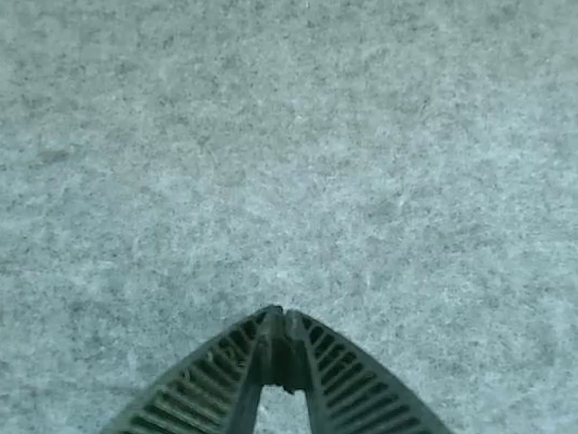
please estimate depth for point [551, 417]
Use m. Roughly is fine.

0.15 metres

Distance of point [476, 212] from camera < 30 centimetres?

yep

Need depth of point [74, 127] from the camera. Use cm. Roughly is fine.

21 centimetres

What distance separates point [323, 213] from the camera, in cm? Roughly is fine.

18 centimetres

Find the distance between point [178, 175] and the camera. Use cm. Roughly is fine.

19 centimetres

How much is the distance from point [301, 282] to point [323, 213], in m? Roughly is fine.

0.03 metres

